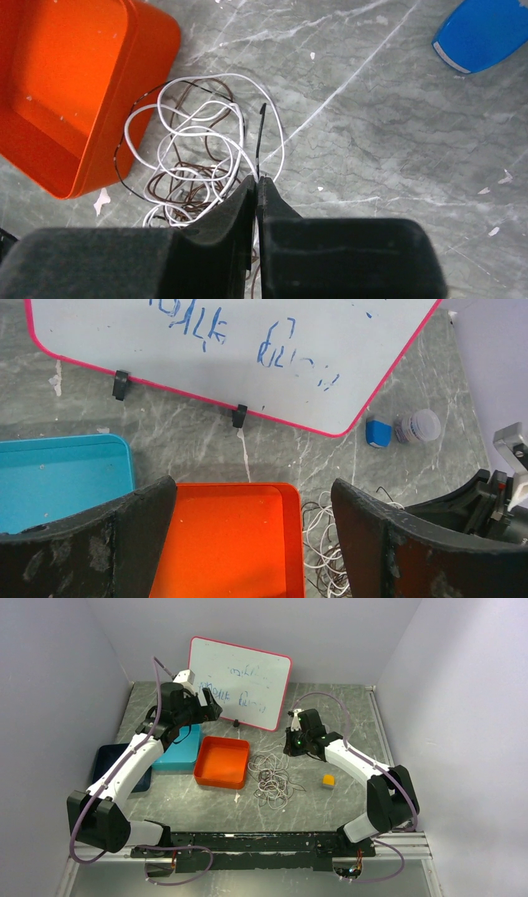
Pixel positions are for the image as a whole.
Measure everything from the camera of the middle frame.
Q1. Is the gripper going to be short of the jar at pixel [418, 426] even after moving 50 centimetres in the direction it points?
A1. Nope

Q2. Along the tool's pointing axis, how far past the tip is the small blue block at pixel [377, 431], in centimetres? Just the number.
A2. 25.0

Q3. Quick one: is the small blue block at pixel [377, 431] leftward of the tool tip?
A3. Nope

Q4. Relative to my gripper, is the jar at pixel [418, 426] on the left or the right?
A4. right

